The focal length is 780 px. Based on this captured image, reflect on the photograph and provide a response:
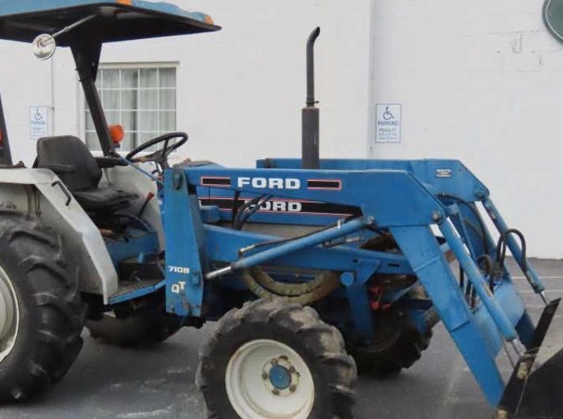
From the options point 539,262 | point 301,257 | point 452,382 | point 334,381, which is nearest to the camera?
point 334,381

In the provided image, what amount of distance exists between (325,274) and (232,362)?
71 centimetres

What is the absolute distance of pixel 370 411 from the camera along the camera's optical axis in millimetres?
4423

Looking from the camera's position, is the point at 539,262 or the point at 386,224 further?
the point at 539,262

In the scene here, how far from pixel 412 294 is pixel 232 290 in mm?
1052

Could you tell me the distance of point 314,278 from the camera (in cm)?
425

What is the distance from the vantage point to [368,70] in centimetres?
946

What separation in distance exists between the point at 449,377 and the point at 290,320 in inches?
76.1

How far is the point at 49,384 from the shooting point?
434cm

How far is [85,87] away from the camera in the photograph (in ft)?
17.8

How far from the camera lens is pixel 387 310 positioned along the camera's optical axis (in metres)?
4.58

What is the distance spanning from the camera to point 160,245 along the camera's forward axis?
5.08m

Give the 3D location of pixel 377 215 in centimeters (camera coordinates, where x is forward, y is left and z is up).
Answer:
(373, -45, -3)

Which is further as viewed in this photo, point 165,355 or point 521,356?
point 165,355

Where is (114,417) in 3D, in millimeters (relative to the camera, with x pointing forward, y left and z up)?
(4351, 934, -1163)

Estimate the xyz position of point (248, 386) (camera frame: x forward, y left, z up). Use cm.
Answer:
(379, 16, -86)

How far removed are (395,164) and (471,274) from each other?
1298 millimetres

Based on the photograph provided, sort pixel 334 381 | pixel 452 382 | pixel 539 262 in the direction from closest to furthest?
pixel 334 381, pixel 452 382, pixel 539 262

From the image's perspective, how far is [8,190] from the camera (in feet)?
15.4

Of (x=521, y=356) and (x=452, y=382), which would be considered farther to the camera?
(x=452, y=382)

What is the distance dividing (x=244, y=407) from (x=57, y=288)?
1246 millimetres

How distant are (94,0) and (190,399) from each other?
7.63 feet

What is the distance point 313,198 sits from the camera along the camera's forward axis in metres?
3.90
